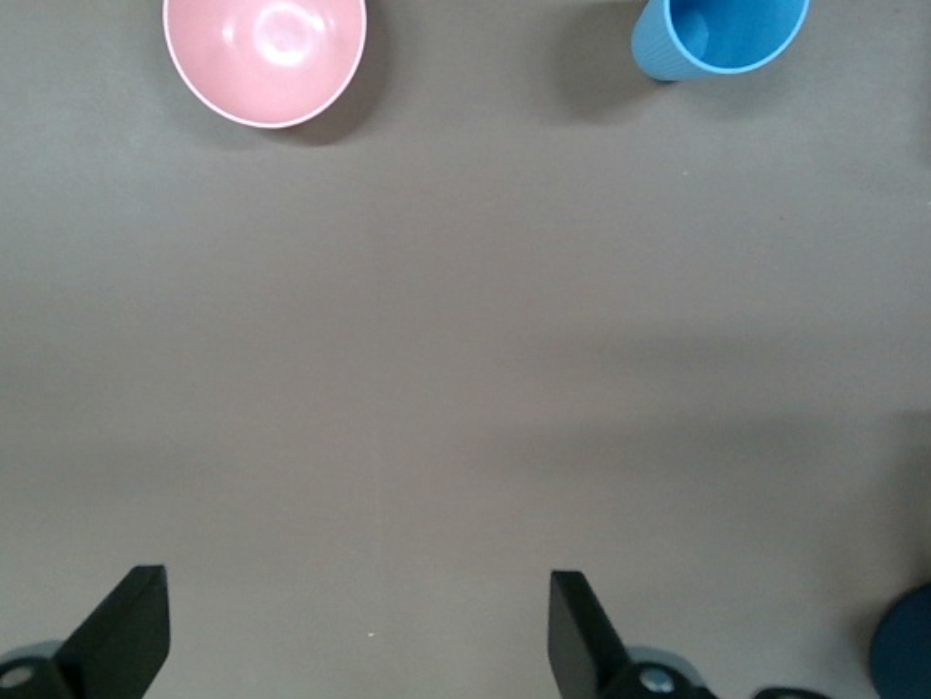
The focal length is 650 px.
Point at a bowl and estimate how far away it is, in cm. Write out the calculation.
Position in the image: (263, 19)
Edges: (166, 35), (365, 35)
Size in pixels = 365 - 166 = 199 px
Actual size ≈ 13.4 cm
Distance from the camera = focal length × actual size / size in pixels = 650 × 13.4 / 199 = 43.8 cm
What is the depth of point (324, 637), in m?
0.587
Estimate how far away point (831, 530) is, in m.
0.546
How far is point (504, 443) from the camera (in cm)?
54.0
